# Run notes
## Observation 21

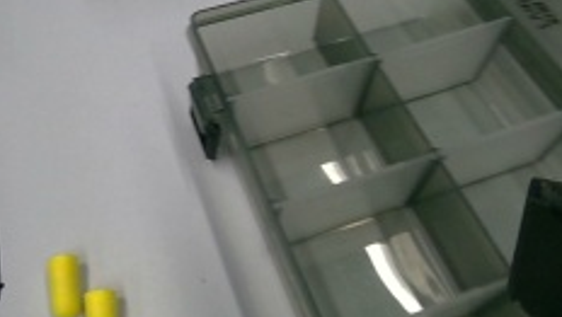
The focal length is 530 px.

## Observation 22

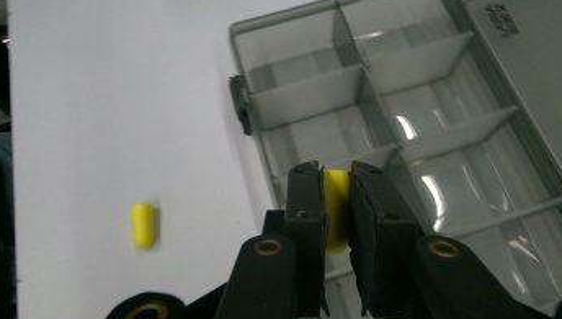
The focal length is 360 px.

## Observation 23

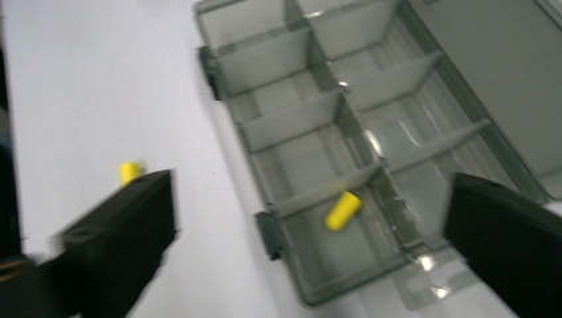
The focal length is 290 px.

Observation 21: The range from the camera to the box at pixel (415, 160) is 0.197 metres.
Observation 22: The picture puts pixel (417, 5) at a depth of 0.224 metres.
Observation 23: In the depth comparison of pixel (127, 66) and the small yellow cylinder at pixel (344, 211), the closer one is the small yellow cylinder at pixel (344, 211).
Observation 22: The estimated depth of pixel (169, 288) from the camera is 0.200 metres.
